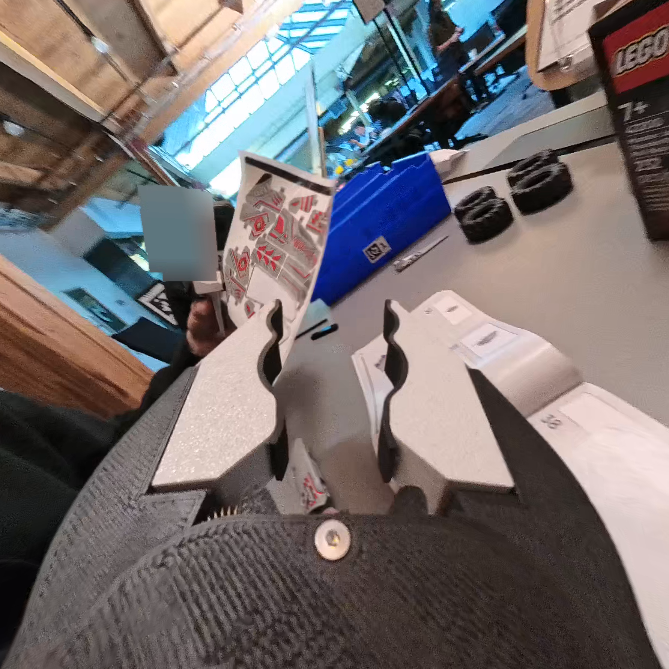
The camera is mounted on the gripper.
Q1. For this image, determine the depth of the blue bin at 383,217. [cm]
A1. 48.3 centimetres.

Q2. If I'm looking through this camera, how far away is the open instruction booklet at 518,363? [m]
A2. 0.180 metres.

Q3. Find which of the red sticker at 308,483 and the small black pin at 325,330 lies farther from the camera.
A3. The small black pin.

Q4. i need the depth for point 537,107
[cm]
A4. 317.9 centimetres.

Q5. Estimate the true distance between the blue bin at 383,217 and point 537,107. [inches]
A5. 160.1 inches.

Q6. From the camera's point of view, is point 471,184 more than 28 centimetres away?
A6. Yes.

